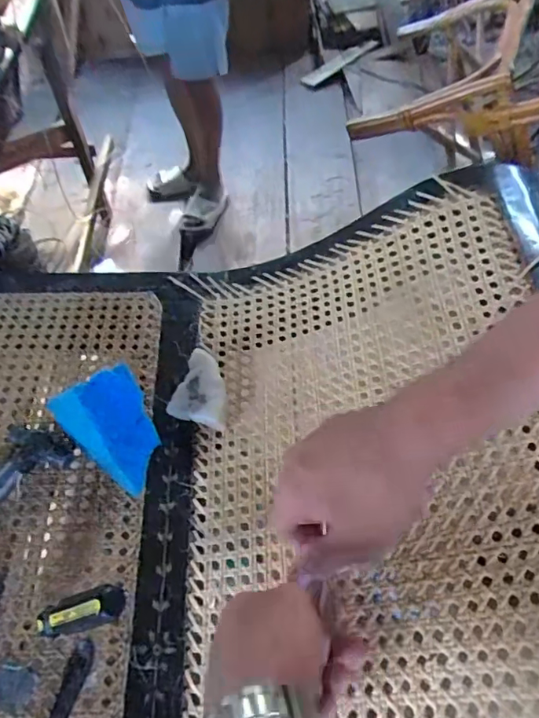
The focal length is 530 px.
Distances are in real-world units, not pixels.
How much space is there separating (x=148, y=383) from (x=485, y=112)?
95.1 centimetres

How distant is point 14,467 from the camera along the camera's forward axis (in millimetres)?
443

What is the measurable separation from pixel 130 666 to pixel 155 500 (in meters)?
0.124

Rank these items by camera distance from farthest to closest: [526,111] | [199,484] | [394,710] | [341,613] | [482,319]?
[526,111], [199,484], [482,319], [341,613], [394,710]

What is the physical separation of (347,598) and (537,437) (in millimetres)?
167

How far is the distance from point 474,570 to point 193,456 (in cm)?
24.7

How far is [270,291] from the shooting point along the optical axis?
1.837 ft

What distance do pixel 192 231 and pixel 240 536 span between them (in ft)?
4.534

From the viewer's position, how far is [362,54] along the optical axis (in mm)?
2109

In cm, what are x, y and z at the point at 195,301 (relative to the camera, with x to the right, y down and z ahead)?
(-8.0, -6.2, 57.0)

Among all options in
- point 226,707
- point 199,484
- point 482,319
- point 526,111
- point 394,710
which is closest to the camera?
point 226,707

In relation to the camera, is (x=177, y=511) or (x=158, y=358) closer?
(x=177, y=511)

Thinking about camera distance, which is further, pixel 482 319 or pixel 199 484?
pixel 199 484

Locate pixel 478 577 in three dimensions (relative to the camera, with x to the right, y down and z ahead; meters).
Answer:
(0.130, 0.136, 0.329)

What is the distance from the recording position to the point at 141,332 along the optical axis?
0.549 metres

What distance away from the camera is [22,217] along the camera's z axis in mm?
1565

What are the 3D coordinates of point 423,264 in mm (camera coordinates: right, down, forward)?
(135, -83, 465)

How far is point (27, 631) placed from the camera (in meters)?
0.391

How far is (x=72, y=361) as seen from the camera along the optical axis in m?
0.522

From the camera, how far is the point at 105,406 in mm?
448

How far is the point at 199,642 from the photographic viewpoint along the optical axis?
38.9 centimetres

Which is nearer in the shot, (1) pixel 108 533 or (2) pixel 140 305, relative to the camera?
(1) pixel 108 533

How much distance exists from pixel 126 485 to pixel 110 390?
3.19 inches
